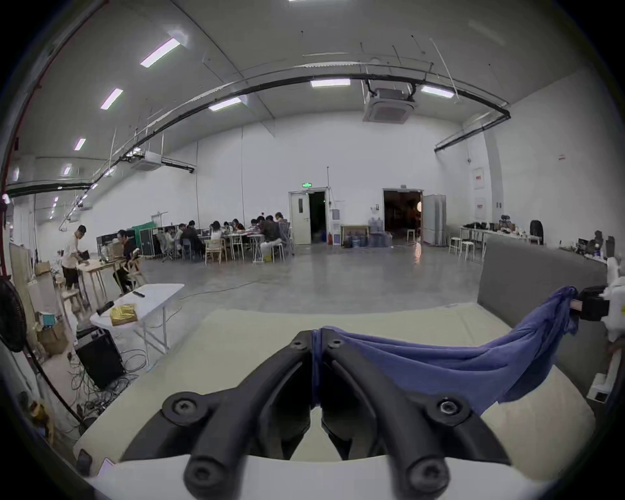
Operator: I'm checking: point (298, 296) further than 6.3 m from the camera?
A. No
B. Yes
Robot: A. No
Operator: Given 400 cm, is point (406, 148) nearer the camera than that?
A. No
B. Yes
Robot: A. No
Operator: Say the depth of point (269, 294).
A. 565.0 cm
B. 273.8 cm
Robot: B. 273.8 cm
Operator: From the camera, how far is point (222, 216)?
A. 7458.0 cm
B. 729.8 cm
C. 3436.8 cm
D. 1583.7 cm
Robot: B. 729.8 cm
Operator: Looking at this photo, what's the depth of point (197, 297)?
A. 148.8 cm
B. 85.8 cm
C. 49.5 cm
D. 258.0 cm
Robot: D. 258.0 cm
